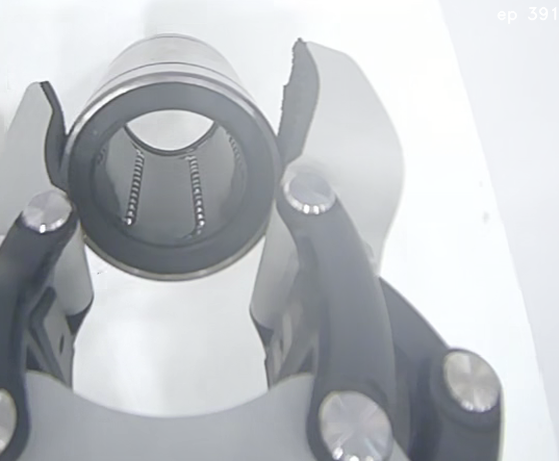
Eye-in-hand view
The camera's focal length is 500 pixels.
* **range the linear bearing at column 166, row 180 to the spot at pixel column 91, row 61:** 8.9 centimetres
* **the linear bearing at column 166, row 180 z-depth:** 13.3 centimetres
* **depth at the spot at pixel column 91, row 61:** 18.8 centimetres
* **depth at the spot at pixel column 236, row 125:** 10.5 centimetres
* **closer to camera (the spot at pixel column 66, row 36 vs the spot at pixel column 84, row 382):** the spot at pixel column 66, row 36
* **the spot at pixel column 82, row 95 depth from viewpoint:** 19.3 centimetres
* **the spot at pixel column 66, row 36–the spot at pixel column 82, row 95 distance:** 2.5 centimetres
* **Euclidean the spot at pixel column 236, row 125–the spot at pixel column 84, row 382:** 18.9 centimetres
